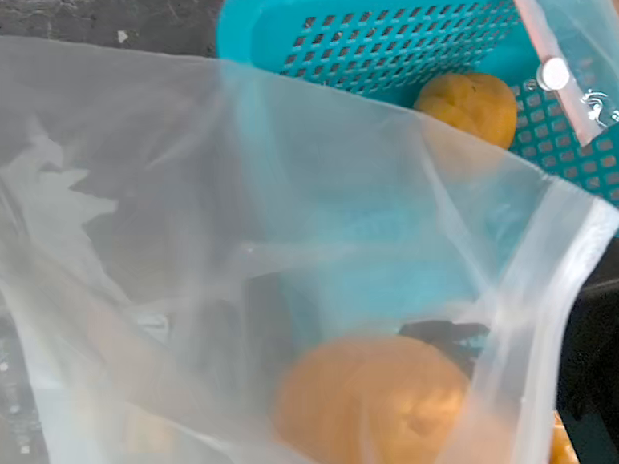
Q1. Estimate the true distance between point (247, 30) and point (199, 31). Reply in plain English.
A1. The straight-line distance between point (247, 30) and point (199, 31) is 11 centimetres.

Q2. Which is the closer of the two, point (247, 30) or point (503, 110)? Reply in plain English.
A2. Measured from the camera, the closer of point (247, 30) and point (503, 110) is point (247, 30).

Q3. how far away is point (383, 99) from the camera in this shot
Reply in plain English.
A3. The range from the camera to point (383, 99) is 36 centimetres.

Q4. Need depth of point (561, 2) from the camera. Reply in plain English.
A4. Relative to the camera, point (561, 2) sits at a depth of 29 centimetres.

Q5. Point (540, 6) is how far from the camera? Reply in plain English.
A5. Measured from the camera, point (540, 6) is 28 centimetres away.

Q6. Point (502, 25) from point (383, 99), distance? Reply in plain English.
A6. The actual distance between point (502, 25) and point (383, 99) is close to 9 centimetres.

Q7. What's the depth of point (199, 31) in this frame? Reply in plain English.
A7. The z-distance from the camera to point (199, 31) is 32 centimetres.

